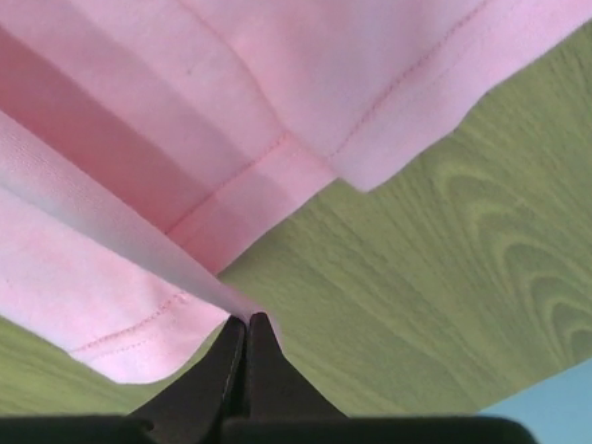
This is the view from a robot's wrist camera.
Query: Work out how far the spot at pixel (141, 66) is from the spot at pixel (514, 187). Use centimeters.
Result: 12.3 centimeters
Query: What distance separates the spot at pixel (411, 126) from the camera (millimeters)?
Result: 147 millimeters
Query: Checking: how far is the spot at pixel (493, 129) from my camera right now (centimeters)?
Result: 16.3 centimeters
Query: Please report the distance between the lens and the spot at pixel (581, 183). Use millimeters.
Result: 183 millimeters
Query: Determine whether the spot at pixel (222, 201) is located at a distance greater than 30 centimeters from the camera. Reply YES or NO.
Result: NO
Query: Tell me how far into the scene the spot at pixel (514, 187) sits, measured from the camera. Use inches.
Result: 7.1 inches
